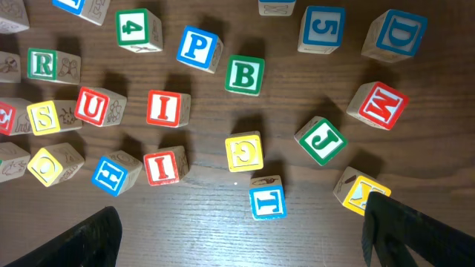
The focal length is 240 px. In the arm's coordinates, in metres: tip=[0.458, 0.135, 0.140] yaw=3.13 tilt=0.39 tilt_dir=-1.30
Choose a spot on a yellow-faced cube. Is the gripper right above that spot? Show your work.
Yellow-faced cube: at (243, 143)
Where the gripper would land: (250, 165)
Gap right in the picture: about -0.006 m
Gap up in the picture: about 0.019 m
Picture right, in the arm's axes = (cos(yaw), sin(yaw)) = (cos(3.13), sin(3.13)) = (-1.000, 0.012)
Picture up, in the arm's axes = (-sin(yaw), cos(yaw)) = (-0.012, -1.000)
Move = gap right * picture right + gap up * picture up = -0.006 * (-1.000, 0.012) + 0.019 * (-0.012, -1.000) = (0.006, -0.019) m
Target = tip + move = (0.458, 0.135) + (0.006, -0.019) = (0.464, 0.116) m
Length of the move = sqrt(0.006^2 + (-0.019)^2) = 0.01992 m
Lined up (within 0.02 m)? 0.01992 < 0.02, so yes
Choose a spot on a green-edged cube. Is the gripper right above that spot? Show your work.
Green-edged cube: at (245, 75)
Where the gripper would land: (250, 165)
Gap right in the picture: about -0.005 m
Gap up in the picture: about 0.077 m
Picture right, in the arm's axes = (cos(yaw), sin(yaw)) = (cos(3.13), sin(3.13)) = (-1.000, 0.012)
Picture up, in the arm's axes = (-sin(yaw), cos(yaw)) = (-0.012, -1.000)
Move = gap right * picture right + gap up * picture up = -0.005 * (-1.000, 0.012) + 0.077 * (-0.012, -1.000) = (0.004, -0.077) m
Target = tip + move = (0.458, 0.135) + (0.004, -0.077) = (0.462, 0.058) m
Length of the move = sqrt(0.004^2 + (-0.077)^2) = 0.077 m
Lined up (within 0.02 m)? 0.077 >= 0.02, so no
